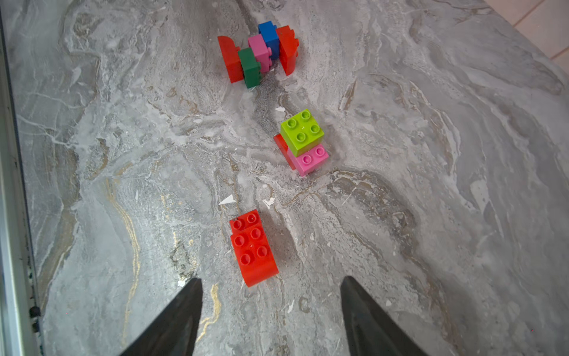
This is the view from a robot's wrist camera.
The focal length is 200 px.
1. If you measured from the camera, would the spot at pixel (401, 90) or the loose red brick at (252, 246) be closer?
loose red brick at (252, 246)
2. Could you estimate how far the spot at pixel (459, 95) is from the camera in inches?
10.6
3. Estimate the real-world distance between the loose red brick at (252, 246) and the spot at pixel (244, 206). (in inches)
2.3
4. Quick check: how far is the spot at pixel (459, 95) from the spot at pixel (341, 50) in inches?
6.7
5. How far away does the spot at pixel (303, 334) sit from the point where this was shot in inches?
7.8
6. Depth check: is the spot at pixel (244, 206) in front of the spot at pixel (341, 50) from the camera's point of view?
Yes.
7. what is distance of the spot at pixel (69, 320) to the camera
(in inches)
8.1
